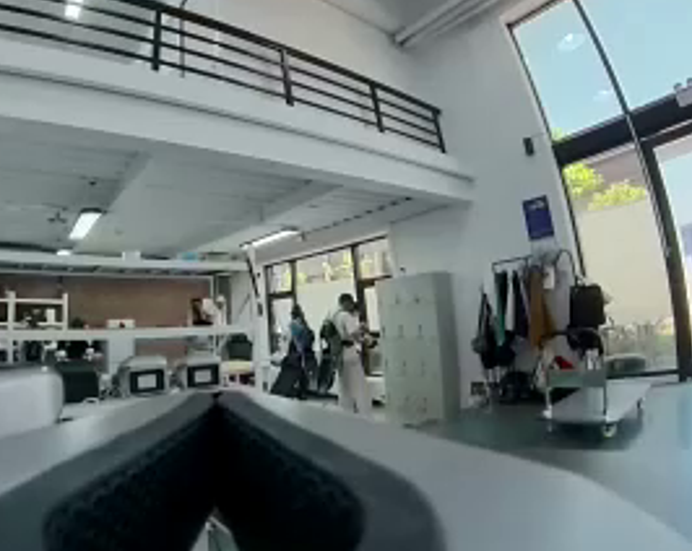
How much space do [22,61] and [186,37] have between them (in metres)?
1.670

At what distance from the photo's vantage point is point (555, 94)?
4.701m

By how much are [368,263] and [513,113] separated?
10.638 ft

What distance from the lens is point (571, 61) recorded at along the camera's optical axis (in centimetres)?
449.9

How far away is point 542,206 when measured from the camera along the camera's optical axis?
476.0cm

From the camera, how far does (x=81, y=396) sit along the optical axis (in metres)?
2.016

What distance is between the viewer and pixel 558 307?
4.462m

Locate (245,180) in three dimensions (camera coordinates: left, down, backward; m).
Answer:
(1.051, -1.014, -4.066)

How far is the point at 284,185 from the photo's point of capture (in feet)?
14.587

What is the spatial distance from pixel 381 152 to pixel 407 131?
135.4 cm

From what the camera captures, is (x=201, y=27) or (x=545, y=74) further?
(x=545, y=74)

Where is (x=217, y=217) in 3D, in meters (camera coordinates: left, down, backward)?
(1.706, -0.764, -5.067)

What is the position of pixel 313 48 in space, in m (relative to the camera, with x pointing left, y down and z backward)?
(0.258, -2.636, -4.150)

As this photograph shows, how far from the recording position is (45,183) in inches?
124.42

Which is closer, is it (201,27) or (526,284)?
(201,27)

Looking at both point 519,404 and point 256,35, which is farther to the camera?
point 519,404

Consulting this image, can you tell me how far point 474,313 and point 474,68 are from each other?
10.730 ft

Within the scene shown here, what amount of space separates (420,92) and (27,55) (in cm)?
519.7

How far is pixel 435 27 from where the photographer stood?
16.739ft

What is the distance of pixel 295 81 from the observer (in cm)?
361.2

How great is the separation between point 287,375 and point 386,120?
11.510ft
